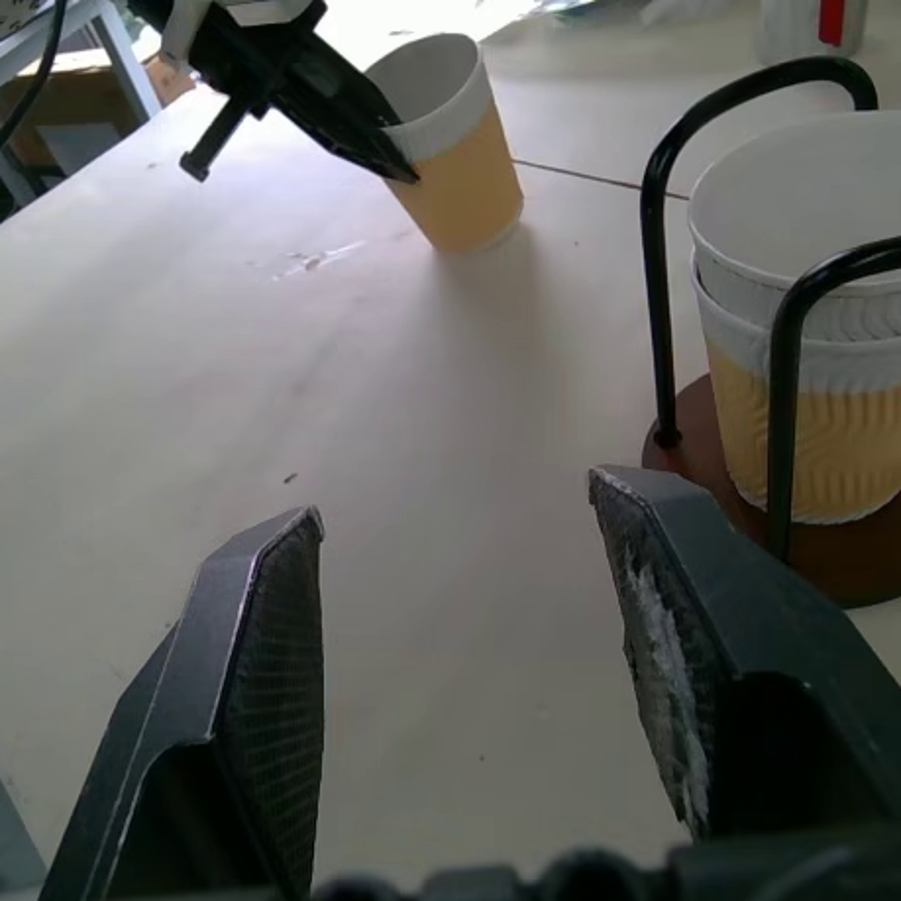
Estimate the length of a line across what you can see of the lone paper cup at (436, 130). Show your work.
Actual size ~ 10.1 cm
Opposite edges: (412, 43), (471, 249)
Size in pixels = sqrt((471 - 412)**2 + (249 - 43)**2) = 214 px
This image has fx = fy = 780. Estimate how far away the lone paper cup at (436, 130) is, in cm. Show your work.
Depth = focal length * actual size / size in pixels = 780 * 10.1 / 214 = 36.8 cm
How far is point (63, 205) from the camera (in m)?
0.633
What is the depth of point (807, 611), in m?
0.065
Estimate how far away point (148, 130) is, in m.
0.684
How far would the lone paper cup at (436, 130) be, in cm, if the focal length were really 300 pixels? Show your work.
Depth = focal length * actual size / size in pixels = 300 * 10.1 / 214 = 14.2 cm
